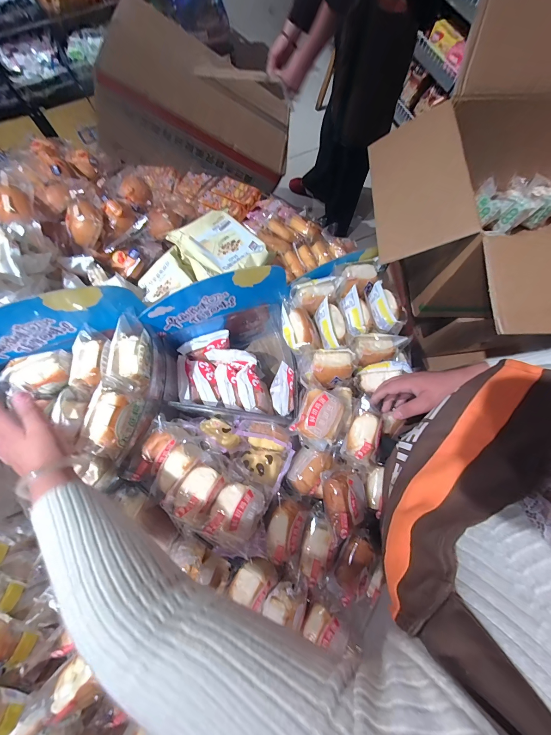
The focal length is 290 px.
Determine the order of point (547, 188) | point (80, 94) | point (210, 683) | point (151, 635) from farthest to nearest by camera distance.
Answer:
1. point (80, 94)
2. point (547, 188)
3. point (151, 635)
4. point (210, 683)

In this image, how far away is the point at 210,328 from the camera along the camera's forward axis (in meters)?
0.621

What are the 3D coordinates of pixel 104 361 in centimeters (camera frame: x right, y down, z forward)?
(-27.1, -0.9, 46.8)

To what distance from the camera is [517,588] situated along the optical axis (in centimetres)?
18.2

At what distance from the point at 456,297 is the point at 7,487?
890 millimetres

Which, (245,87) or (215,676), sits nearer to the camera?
(215,676)

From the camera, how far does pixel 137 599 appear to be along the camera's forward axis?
0.895ft

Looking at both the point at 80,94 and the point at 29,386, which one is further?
the point at 80,94

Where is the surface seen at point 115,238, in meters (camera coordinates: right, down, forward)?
(-0.320, -0.258, 0.588)

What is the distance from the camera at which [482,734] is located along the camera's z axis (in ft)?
0.461

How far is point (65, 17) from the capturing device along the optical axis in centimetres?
137.7

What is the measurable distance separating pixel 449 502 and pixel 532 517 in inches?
2.06

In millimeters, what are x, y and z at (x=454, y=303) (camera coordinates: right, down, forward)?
(396, -143, 652)

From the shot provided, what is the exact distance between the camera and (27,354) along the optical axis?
468 millimetres

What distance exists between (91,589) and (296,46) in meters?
1.501

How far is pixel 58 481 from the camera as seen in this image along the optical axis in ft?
1.182

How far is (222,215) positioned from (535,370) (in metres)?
0.538

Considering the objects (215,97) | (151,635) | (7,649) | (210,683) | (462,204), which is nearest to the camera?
(210,683)

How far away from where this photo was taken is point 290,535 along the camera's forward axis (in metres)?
0.496

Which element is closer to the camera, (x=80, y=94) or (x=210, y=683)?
(x=210, y=683)

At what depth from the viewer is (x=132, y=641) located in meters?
0.249

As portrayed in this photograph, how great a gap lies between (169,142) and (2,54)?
3.630 ft

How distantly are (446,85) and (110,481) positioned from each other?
2481mm
